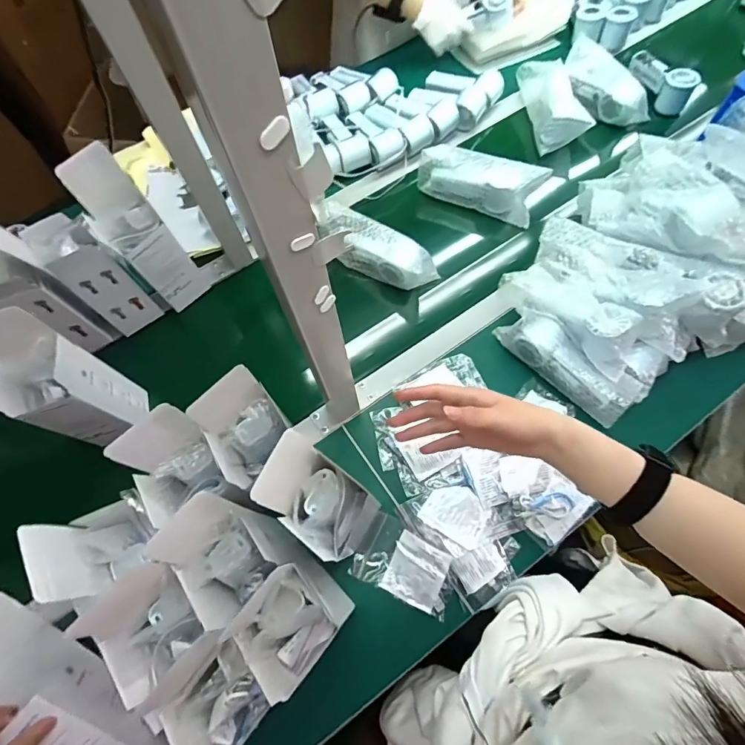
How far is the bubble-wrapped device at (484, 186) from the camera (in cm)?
75.8
